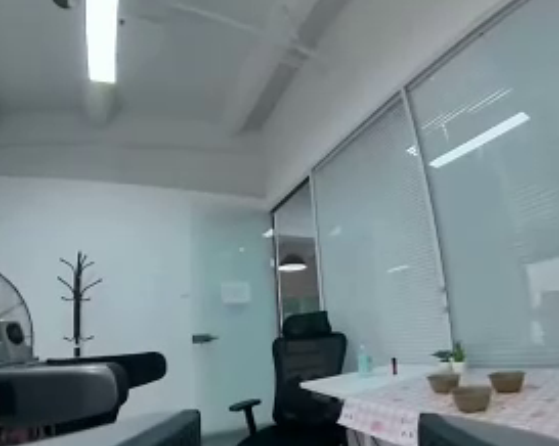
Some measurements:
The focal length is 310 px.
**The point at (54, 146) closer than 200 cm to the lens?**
nope

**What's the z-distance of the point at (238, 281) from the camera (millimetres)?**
about 3012 mm

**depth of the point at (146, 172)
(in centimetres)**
about 310.4 cm

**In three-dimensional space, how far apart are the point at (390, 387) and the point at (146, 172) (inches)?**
about 117.4 in

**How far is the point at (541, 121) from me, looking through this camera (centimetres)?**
about 99.2 cm

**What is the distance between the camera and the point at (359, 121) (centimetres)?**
about 207.1 cm

